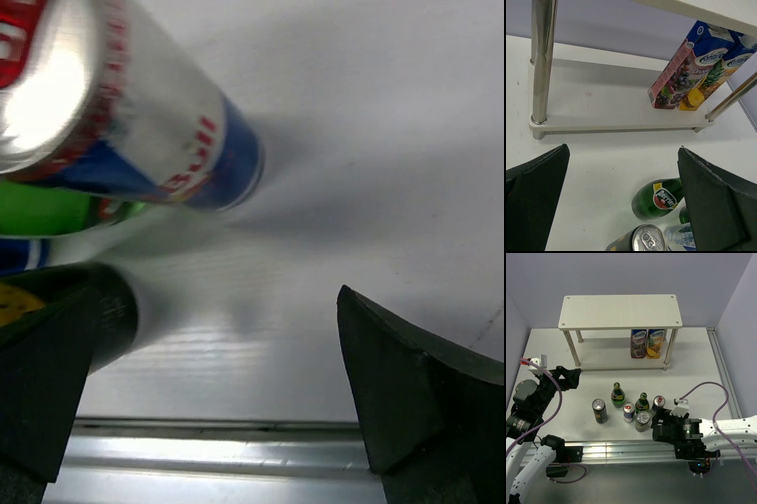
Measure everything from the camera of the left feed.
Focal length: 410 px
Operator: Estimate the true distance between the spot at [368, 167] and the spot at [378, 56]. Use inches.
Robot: 2.0
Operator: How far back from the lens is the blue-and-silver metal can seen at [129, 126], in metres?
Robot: 0.098
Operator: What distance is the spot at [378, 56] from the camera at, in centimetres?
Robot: 18.7
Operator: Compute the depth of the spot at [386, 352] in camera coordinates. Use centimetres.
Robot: 10.4
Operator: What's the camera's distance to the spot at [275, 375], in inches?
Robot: 8.1
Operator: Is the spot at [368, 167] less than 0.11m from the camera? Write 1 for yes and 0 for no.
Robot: 0
